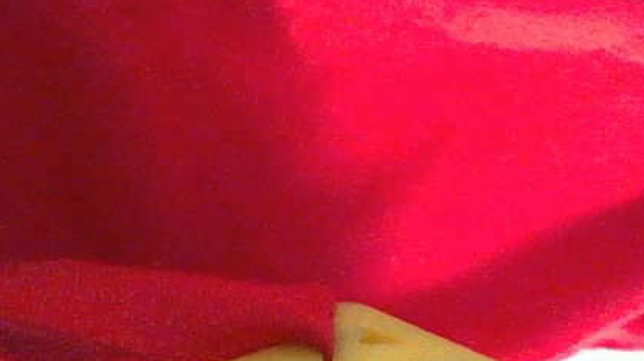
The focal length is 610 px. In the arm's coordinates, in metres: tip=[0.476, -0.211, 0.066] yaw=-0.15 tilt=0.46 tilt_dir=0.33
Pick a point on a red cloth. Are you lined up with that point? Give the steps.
Red cloth: at (162, 99)
Going straight down, the gripper lands at: (245, 219)
Offset right in the picture ~ -0.017 m
Offset up in the picture ~ 0.030 m
Picture right, in the arm's axes = (cos(yaw), sin(yaw)) = (cos(-0.15), sin(-0.15)) = (0.989, -0.149)
Picture up, in the arm's axes = (-sin(yaw), cos(yaw)) = (0.149, 0.989)
Move = offset right * picture right + offset up * picture up = -0.017 * (0.989, -0.149) + 0.030 * (0.149, 0.989) = (-0.012, 0.032) m
New position = tip + move = (0.476, -0.211) + (-0.012, 0.032) = (0.464, -0.179) m
Length of the move = sqrt((-0.012)**2 + 0.032**2) = 0.034 m
Lined up (within 0.02 m)? 0.034 >= 0.02, so no
